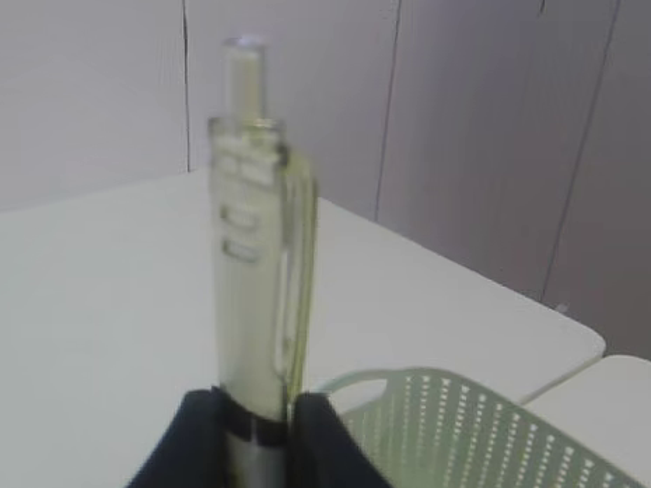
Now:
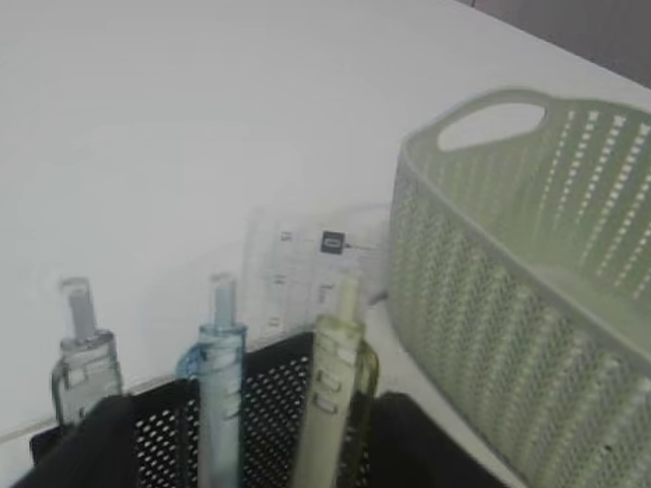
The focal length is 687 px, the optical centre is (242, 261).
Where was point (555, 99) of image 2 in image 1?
[393, 371]
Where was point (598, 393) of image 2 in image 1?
out of view
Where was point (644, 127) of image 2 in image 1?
[464, 388]
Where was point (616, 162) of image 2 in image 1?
[452, 413]
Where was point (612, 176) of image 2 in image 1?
[451, 424]
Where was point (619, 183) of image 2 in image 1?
[457, 429]
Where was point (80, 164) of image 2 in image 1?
[27, 433]
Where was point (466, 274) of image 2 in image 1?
out of view
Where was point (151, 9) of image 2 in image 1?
[91, 254]
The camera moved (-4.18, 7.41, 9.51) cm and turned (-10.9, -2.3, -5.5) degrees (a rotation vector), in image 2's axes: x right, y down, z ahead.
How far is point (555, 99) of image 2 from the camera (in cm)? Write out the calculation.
In image 1: (393, 371)
Lens distortion: small
Without the rotation = (393, 371) rotated by (10.9, 2.3, 5.5) degrees = (415, 255)
Disparity in y = 255 - 99 = 156 px
Pixels from centre = 255 - 261 = -6 px
Depth = (focal length * move down - pixels from centre * move ahead) / disparity = (687 * 7.41 - (-6) * 9.51) / 156 = (5090.67 - (-57.06)) / 156 = 5147.73 / 156 = 33.0 cm
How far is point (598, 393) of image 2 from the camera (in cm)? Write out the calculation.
In image 1: out of view, so can't triangulate
Depth by eye: about 21.3 cm
